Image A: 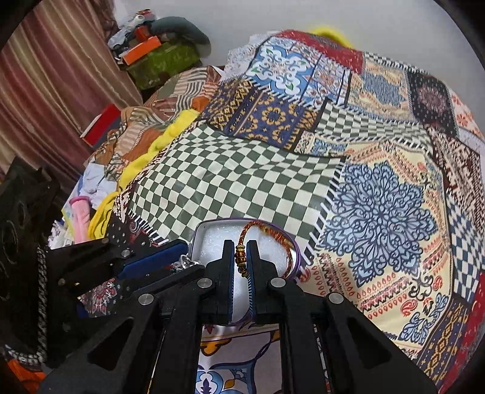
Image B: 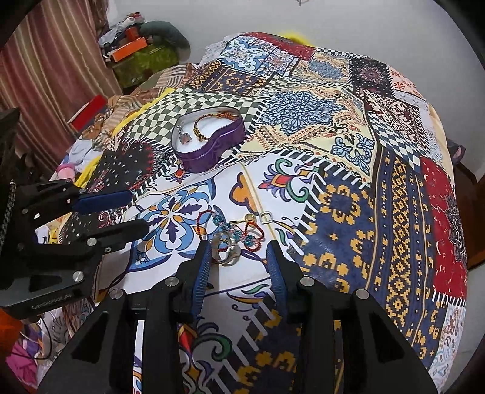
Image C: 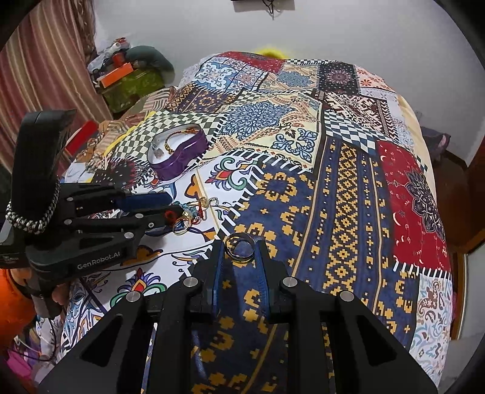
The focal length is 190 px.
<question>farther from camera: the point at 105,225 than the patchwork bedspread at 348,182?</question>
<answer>no</answer>
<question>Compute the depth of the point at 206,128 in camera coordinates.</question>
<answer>31.5 centimeters</answer>
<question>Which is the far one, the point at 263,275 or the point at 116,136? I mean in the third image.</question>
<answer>the point at 116,136</answer>
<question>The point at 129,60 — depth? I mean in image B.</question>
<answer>96.6 centimeters</answer>
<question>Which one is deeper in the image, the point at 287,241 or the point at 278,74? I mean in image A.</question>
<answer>the point at 278,74</answer>
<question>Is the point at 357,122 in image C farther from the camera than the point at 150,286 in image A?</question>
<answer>yes</answer>
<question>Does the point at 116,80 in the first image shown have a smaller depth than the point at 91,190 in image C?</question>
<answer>no</answer>
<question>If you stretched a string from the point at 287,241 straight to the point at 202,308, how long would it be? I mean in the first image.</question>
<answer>10.3 centimeters</answer>
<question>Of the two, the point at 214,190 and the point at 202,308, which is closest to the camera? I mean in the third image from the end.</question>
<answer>the point at 202,308</answer>
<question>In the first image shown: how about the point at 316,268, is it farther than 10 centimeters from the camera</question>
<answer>yes</answer>
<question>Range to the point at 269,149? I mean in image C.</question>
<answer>20.9 centimeters</answer>
